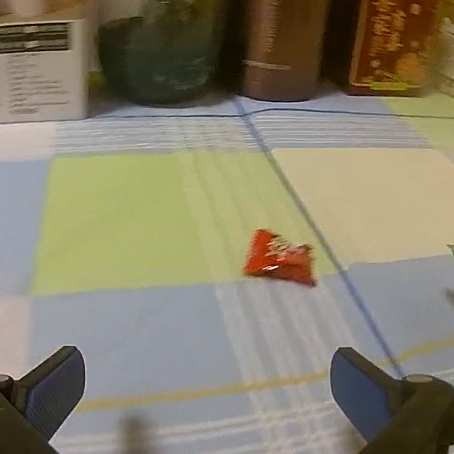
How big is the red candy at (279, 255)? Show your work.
Actual size ≈ 3.7 cm
Endpoints: (248, 251), (311, 261)
Apparent size = √((311 − 248)² + (261 − 251)²) = 64 px
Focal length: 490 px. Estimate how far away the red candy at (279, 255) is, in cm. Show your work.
Distance = focal length × actual size ÷ apparent size = 490 × 3.7 ÷ 64 = 28.3 cm
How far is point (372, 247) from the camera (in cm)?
29.9
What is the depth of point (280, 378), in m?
0.22
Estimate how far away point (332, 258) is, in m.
0.29
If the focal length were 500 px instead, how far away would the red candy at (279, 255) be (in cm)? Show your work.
Distance = focal length × actual size ÷ apparent size = 500 × 3.7 ÷ 64 = 28.9 cm
